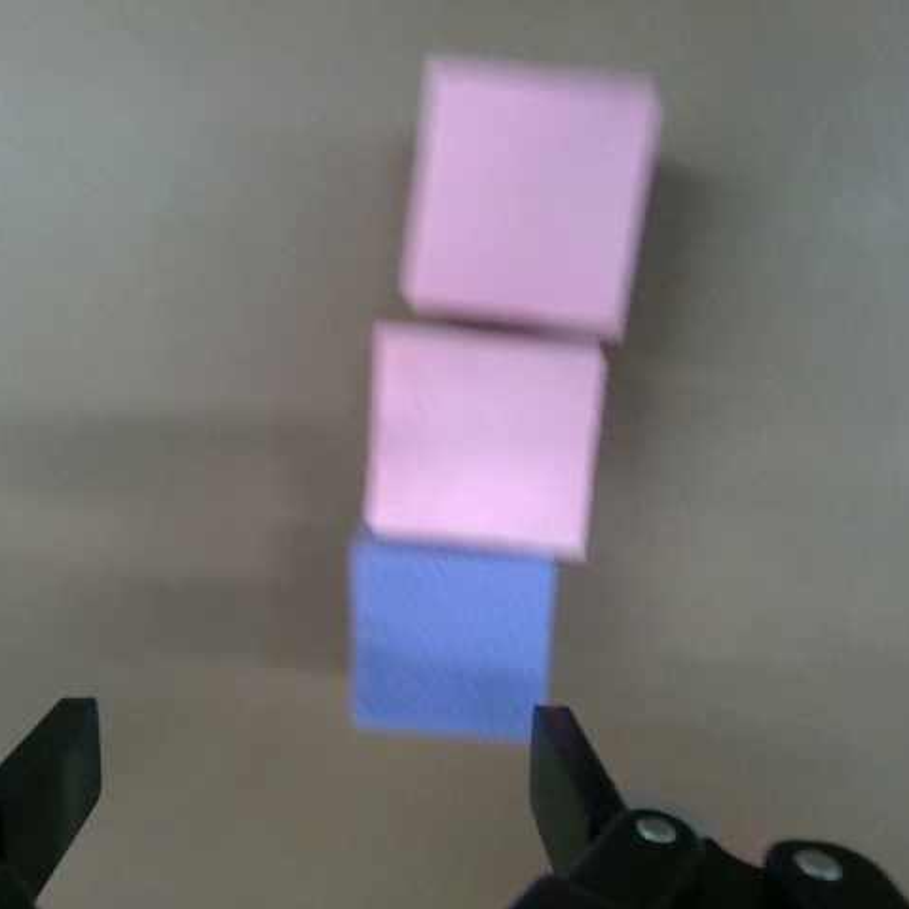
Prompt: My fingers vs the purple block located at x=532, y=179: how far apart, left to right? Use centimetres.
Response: Just about 5.5 cm to the right.

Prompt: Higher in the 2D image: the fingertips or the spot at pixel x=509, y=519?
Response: In the 2D image, the spot at pixel x=509, y=519 appears higher than the fingertips.

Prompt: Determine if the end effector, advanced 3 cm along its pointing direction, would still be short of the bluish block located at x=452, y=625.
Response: Yes.

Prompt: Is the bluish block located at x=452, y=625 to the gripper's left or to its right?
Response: right

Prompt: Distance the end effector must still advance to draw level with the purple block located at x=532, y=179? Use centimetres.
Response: I'd say 3.9 cm.

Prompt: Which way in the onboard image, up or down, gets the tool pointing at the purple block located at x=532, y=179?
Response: In the picture, up.

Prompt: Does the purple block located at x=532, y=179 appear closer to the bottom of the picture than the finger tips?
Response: No.

